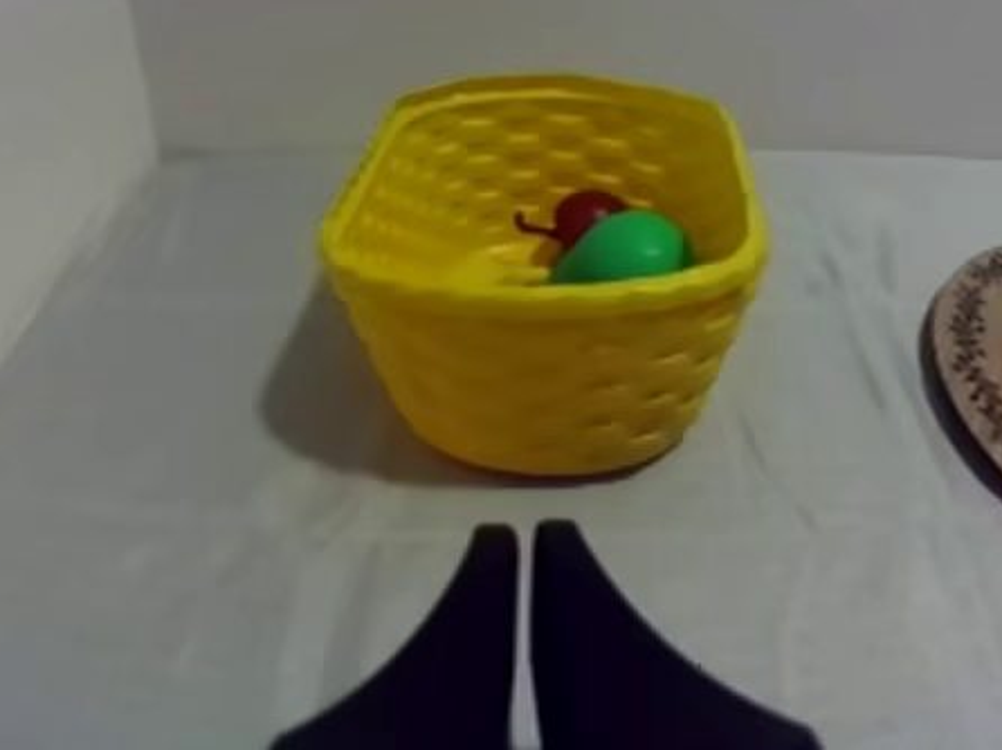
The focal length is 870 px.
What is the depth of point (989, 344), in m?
0.431
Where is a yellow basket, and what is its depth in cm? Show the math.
Position in the image: (547, 378)
Edge pixels: (331, 276), (758, 276)
Size in pixels = 758 - 331 = 427 px
Real size ≈ 16.8 cm
Distance from the camera = focal length * real size / size in pixels = 870 * 16.8 / 427 = 34.2 cm
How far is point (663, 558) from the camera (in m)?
0.346
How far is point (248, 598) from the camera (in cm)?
33.7
